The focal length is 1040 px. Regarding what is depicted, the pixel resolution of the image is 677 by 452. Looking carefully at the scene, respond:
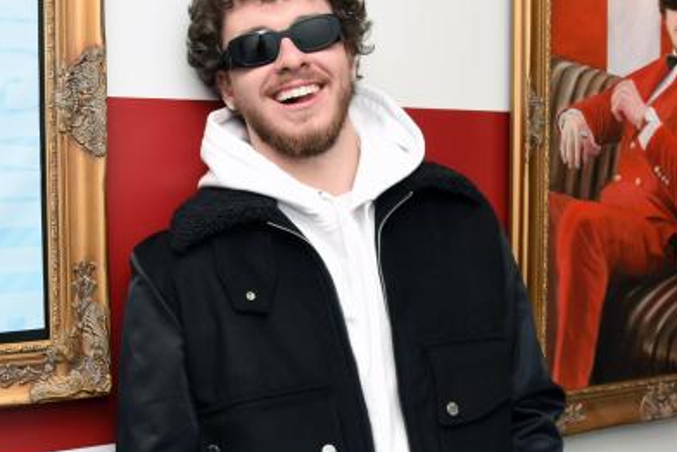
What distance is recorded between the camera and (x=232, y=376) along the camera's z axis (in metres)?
1.37

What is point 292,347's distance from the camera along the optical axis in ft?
4.57

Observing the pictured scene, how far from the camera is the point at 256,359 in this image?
1.38 m

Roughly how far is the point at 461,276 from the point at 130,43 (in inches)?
23.6

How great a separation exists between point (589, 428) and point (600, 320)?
0.21m

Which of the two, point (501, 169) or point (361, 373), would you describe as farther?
point (501, 169)

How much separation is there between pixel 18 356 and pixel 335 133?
55 centimetres

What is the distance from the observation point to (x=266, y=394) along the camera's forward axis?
4.49 feet

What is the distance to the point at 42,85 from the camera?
1422mm

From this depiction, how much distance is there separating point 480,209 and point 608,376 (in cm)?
61

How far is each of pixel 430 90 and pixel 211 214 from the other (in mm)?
593

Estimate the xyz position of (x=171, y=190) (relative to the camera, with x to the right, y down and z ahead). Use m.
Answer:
(-0.26, -0.05, 1.58)

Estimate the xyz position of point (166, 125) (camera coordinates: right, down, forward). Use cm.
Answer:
(-26, -15, 156)

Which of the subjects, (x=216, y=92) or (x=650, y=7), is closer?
(x=216, y=92)

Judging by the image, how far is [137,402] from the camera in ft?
4.42

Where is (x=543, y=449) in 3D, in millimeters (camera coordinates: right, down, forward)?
(312, 344, 1615)

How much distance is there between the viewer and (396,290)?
1487 mm

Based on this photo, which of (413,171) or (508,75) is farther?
(508,75)

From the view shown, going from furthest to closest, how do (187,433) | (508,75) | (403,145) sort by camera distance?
(508,75), (403,145), (187,433)

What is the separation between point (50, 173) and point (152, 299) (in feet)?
0.77

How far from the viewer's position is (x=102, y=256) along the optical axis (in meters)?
1.47

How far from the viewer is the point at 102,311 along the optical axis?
147 centimetres

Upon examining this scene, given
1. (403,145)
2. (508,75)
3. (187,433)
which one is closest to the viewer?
(187,433)
